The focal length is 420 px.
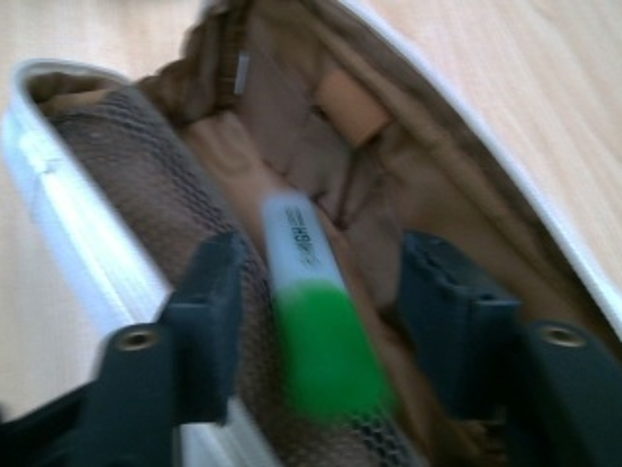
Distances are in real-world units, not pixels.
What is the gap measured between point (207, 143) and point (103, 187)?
0.09 m

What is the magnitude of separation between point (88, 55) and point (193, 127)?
0.08 m

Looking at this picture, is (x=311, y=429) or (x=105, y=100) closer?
(x=311, y=429)

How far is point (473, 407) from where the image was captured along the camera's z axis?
3.02 inches

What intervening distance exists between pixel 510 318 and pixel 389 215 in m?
0.09

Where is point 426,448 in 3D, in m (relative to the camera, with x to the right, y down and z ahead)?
(0.047, 0.088, 0.175)

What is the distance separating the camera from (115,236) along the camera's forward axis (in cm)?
10.7

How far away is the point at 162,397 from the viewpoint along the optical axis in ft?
0.18

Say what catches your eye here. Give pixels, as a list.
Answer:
- marker (311, 312)

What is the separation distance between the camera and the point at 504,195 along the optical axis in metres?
0.12

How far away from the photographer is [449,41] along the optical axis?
26.7cm

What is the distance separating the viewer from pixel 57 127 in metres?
0.14

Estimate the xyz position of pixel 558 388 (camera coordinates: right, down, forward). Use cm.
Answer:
(3.3, 2.1, 5.8)

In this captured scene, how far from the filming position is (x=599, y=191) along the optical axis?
0.808 feet

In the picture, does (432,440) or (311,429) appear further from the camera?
(432,440)

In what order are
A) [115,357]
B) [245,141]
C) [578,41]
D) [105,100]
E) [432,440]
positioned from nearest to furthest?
1. [115,357]
2. [105,100]
3. [432,440]
4. [245,141]
5. [578,41]

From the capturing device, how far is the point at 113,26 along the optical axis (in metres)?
0.24

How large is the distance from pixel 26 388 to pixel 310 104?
168 mm
